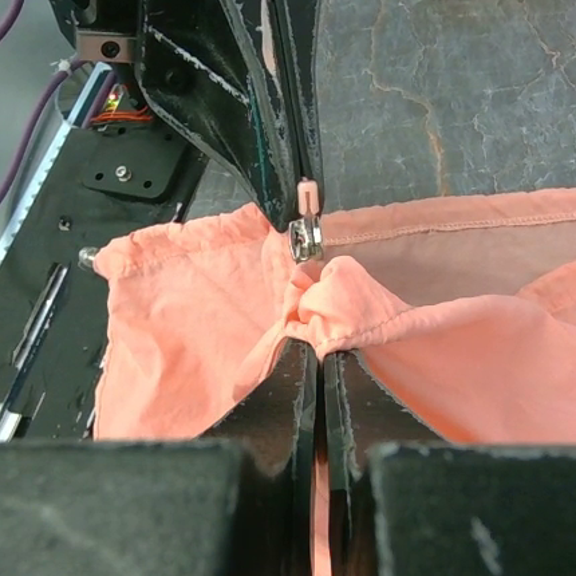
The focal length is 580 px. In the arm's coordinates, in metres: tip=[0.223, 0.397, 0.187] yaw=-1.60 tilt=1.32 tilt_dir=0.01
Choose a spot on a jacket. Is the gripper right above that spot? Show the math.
Jacket: pixel (322, 343)
Spot straight below the gripper: (323, 337)
Gap right in the image ≈ 0.003 m
Gap up in the image ≈ -0.009 m
Image right, in the arm's axes = (cos(yaw), sin(yaw)) = (cos(-1.60), sin(-1.60)) = (-0.029, -1.000)
Image up, in the arm's axes = (-sin(yaw), cos(yaw)) = (1.000, -0.029)
Move = gap right · image right + gap up · image up = 0.003 · (-0.029, -1.000) + (-0.009) · (1.000, -0.029) = (-0.009, -0.003) m
Goal = tip + move = (0.223, 0.397) + (-0.009, -0.003) = (0.214, 0.394) m
Distance to move = √((-0.009)² + (-0.003)²) = 0.009 m
Lined up (within 0.02 m)? 0.009 < 0.02, so yes
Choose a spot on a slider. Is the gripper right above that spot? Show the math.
Slider: pixel (307, 233)
Spot straight below the gripper: (323, 337)
Gap right in the image ≈ -0.005 m
Gap up in the image ≈ 0.030 m
Image right, in the arm's axes = (cos(yaw), sin(yaw)) = (cos(-1.60), sin(-1.60)) = (-0.029, -1.000)
Image up, in the arm's axes = (-sin(yaw), cos(yaw)) = (1.000, -0.029)
Move = gap right · image right + gap up · image up = -0.005 · (-0.029, -1.000) + 0.030 · (1.000, -0.029) = (0.030, 0.004) m
Goal = tip + move = (0.223, 0.397) + (0.030, 0.004) = (0.253, 0.401) m
Distance to move = √(0.030² + 0.004²) = 0.030 m
Lined up (within 0.02 m)? 0.030 ≥ 0.02, so no
